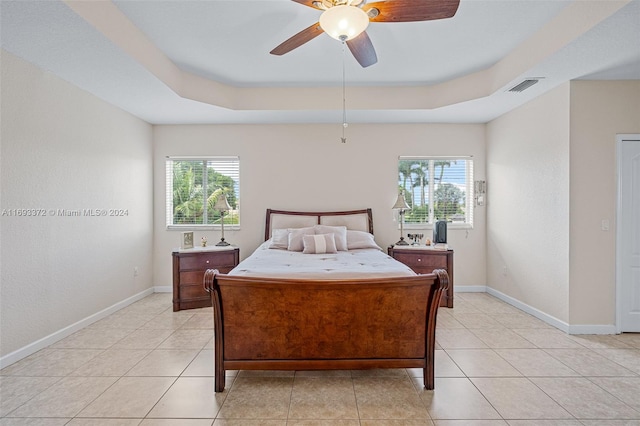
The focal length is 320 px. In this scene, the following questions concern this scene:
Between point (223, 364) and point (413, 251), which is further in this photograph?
point (413, 251)

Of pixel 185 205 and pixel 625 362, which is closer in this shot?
pixel 625 362

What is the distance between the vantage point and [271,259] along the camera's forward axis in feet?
11.5

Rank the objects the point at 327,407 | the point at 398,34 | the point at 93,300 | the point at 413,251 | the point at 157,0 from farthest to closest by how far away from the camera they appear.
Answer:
the point at 413,251, the point at 93,300, the point at 398,34, the point at 157,0, the point at 327,407

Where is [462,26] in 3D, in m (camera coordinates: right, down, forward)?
(1.32, -1.73, 2.94)

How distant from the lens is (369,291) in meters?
2.35

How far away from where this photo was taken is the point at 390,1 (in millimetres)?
1989

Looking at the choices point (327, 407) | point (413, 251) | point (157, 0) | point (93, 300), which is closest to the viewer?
point (327, 407)

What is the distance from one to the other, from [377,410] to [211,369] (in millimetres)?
1433

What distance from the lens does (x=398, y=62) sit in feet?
12.1

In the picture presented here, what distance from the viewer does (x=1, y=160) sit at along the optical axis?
109 inches

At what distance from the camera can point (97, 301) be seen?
3891 millimetres

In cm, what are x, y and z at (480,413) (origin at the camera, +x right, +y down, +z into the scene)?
(107, 134, 212)

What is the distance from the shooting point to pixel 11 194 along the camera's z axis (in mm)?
2873

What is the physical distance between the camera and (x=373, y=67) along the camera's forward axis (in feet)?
12.5

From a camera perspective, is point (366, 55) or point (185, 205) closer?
point (366, 55)

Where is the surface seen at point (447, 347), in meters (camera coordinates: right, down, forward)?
(1.25, 1.32, 3.10)

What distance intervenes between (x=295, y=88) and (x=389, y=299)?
10.7ft

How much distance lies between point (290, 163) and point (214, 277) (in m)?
3.12

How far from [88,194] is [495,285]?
576cm

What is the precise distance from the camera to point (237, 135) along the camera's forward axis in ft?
16.9

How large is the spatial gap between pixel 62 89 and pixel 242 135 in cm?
231

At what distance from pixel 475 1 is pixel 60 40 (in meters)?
3.40
